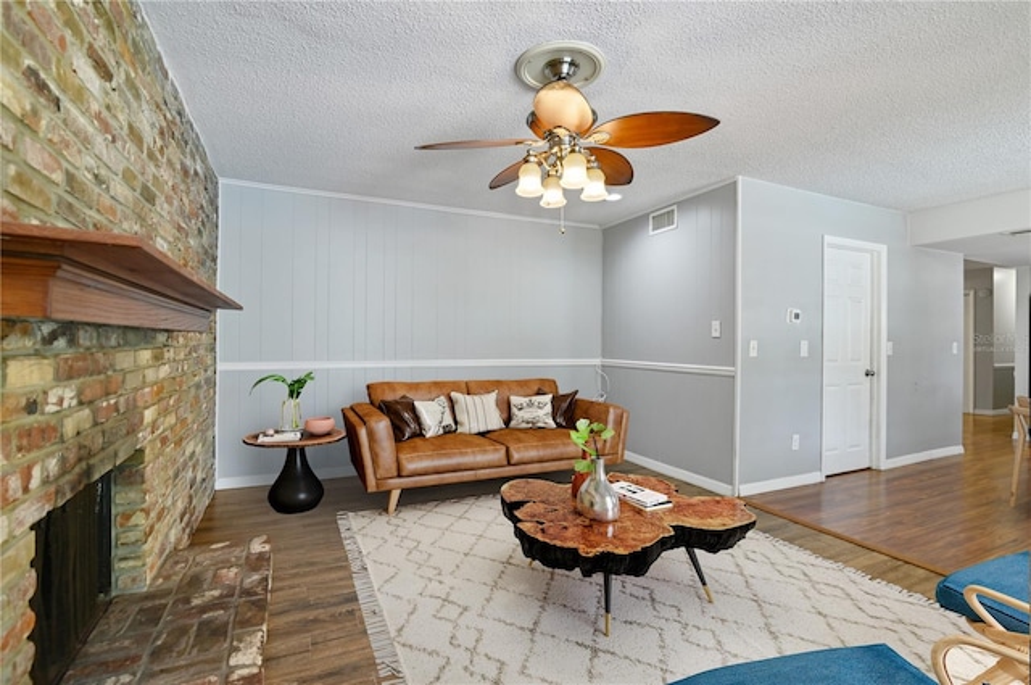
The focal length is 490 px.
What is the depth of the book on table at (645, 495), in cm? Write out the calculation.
Opposite edges: (610, 484), (672, 506)
Physical span ≈ 31.3 cm
Span in the image = √((672 − 610)² + (506 − 484)²) = 66 px
Distance = focal length × physical span ÷ span in the image = 490 × 31.3 ÷ 66 = 232.4 cm
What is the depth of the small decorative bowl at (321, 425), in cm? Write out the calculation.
Opposite edges: (303, 427), (335, 424)
Physical span ≈ 22.6 cm
Span in the image = √((335 − 303)² + (427 − 424)²) = 32 px
Distance = focal length × physical span ÷ span in the image = 490 × 22.6 ÷ 32 = 346.1 cm
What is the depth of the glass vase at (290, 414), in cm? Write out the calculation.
Opposite edges: (290, 398), (290, 430)
Physical span ≈ 26.3 cm
Span in the image = 430 − 398 = 32 px
Distance = focal length × physical span ÷ span in the image = 490 × 26.3 ÷ 32 = 402.7 cm
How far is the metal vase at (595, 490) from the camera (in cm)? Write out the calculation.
Opposite edges: (600, 456), (600, 522)
Physical span ≈ 28.3 cm
Span in the image = 522 − 456 = 66 px
Distance = focal length × physical span ÷ span in the image = 490 × 28.3 ÷ 66 = 210.1 cm
